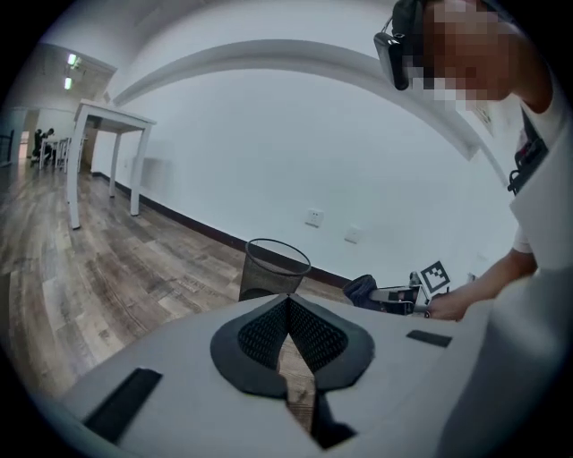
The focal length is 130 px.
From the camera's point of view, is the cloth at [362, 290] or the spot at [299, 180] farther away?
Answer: The spot at [299, 180].
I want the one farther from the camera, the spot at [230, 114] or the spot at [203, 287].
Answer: The spot at [230, 114].
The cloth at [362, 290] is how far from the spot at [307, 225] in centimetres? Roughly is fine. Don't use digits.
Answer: Fifty-six centimetres.
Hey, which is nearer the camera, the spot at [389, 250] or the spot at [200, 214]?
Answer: The spot at [389, 250].
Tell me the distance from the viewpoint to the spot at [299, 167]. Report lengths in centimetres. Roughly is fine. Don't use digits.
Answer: Seventy-five centimetres.
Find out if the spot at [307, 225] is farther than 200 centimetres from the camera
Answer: No.
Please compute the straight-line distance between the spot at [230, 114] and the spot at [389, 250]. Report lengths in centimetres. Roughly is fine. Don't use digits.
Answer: One hundred forty-one centimetres.
